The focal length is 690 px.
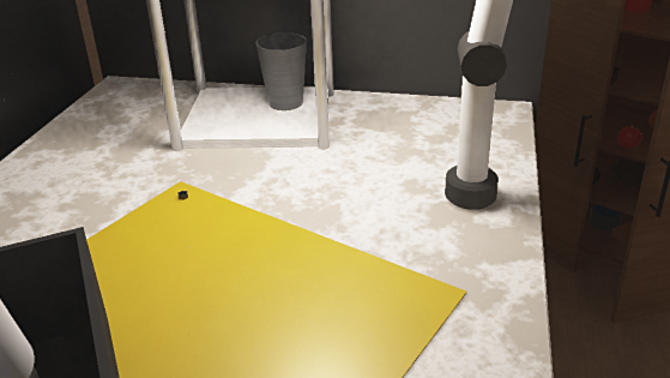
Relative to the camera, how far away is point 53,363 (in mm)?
685

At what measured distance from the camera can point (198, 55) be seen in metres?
1.168

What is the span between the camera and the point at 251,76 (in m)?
1.245

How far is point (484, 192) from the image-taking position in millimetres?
874

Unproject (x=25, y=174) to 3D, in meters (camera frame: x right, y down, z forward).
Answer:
(-0.447, -0.022, 1.006)

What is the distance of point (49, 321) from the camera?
70.3 centimetres

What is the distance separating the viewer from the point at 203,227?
87.4cm

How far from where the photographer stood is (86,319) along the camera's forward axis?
2.359ft

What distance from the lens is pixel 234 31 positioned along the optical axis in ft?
3.951

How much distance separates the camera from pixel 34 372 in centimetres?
61.7
